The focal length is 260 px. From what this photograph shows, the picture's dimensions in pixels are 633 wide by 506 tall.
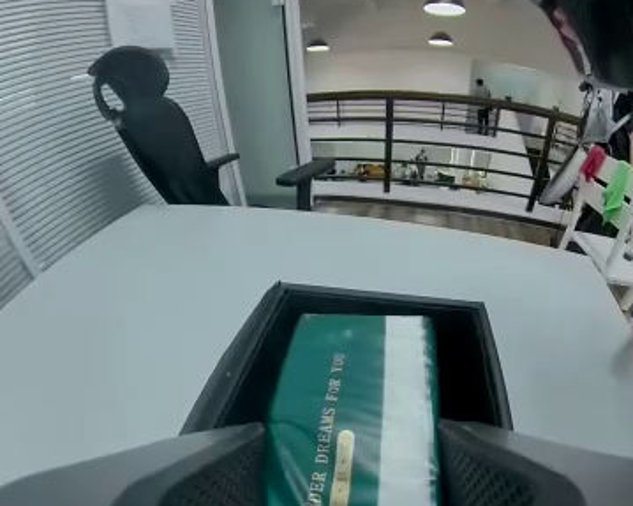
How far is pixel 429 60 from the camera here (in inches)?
147.64

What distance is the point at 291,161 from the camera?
233.0 centimetres

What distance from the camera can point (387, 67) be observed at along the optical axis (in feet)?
13.793

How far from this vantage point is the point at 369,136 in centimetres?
243.8

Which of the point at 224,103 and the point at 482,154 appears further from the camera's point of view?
the point at 482,154

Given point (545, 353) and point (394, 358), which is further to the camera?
point (545, 353)

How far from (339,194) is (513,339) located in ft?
8.202

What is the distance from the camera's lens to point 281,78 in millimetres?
1958

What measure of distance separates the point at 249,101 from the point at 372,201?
1359 mm

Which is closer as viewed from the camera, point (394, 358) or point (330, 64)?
point (394, 358)

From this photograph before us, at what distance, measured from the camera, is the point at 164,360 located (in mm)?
234

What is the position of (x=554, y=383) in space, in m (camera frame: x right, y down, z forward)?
(0.205, 0.107, 0.158)

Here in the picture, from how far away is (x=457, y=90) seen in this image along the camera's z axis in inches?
149.66

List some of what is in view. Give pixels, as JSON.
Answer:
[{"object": "black rectangular container", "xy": [244, 346]}]

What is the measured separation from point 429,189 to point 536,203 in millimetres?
1048

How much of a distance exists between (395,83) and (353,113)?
8.673 feet

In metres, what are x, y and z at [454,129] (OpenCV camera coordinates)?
(1.234, -1.191, 2.223)

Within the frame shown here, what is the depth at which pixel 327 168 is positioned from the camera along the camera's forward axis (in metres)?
0.933
